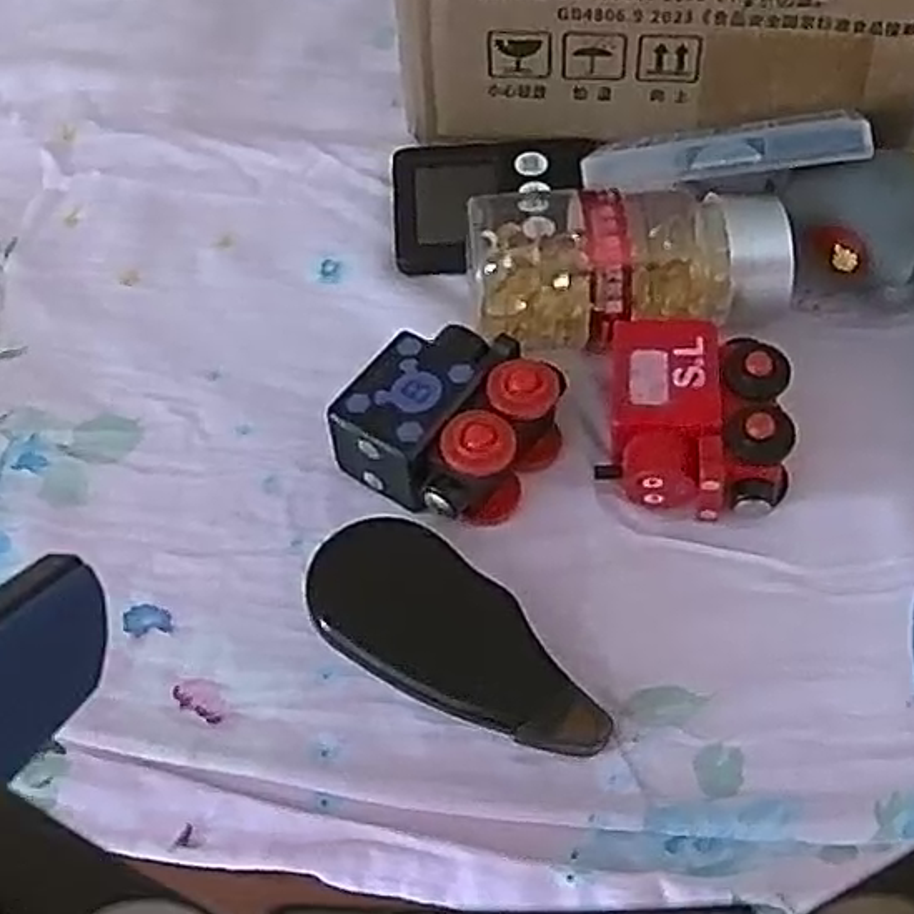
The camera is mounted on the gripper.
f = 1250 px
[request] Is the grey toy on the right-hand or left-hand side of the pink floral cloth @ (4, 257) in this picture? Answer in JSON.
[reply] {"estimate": "right"}
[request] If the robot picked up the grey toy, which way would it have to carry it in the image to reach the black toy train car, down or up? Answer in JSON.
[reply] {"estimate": "down"}
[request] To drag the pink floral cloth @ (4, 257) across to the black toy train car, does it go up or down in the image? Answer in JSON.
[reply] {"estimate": "down"}
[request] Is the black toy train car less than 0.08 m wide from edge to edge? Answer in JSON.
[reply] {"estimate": true}
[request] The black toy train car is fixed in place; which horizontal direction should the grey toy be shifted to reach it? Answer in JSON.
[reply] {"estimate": "left"}
